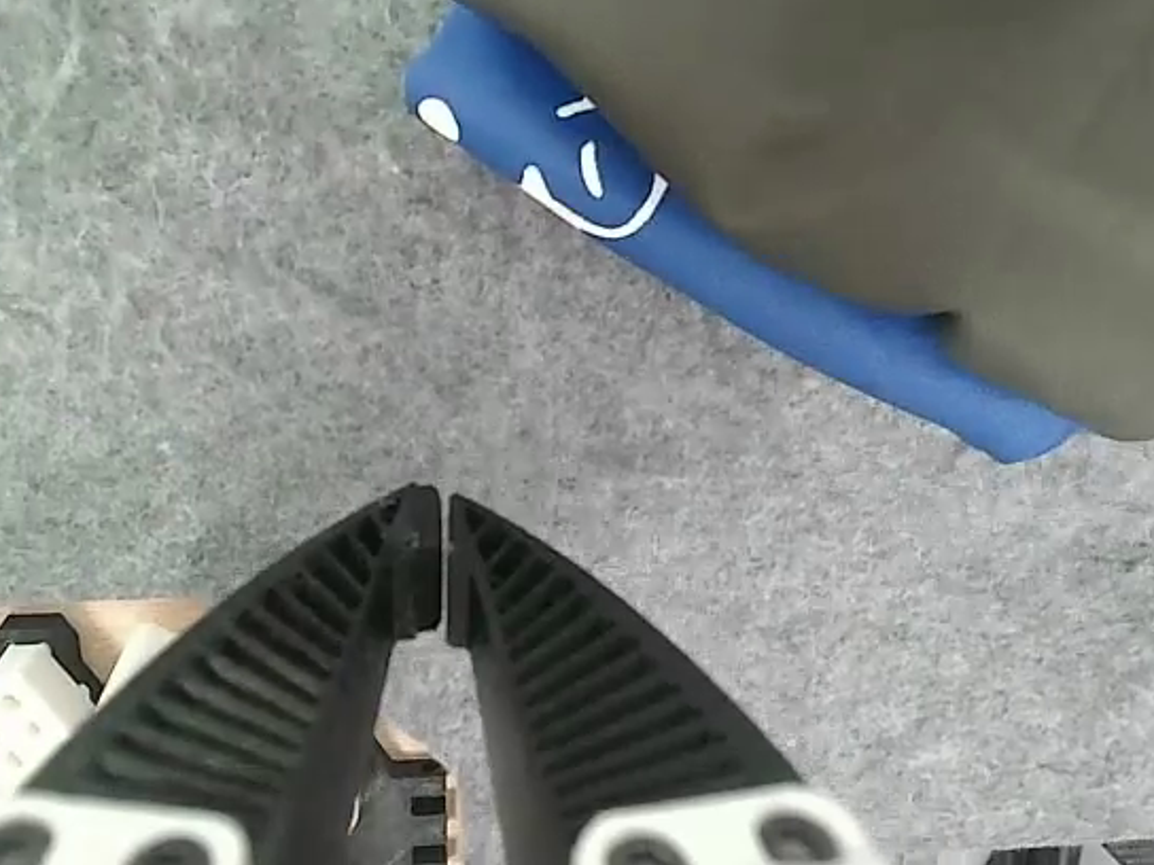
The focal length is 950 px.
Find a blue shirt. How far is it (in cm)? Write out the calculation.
Position in the image: (745, 285)
Opposite edges: (425, 51), (1031, 457)
Size in pixels = sqrt((1031 - 425)**2 + (457 - 51)**2) = 729 px
Actual size ~ 14.3 cm
Distance = focal length * actual size / size in pixels = 950 * 14.3 / 729 = 18.6 cm
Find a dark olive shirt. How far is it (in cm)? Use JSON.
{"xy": [830, 64], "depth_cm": 15.3}
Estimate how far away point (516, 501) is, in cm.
25.0
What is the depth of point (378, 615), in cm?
10.9
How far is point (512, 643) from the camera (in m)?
0.10
